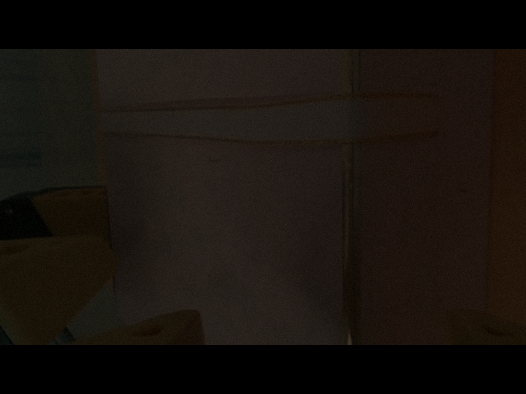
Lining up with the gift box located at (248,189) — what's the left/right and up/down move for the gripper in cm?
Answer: left 2.0 cm and up 2.0 cm
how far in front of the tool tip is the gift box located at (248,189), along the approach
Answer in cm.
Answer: 2.8 cm
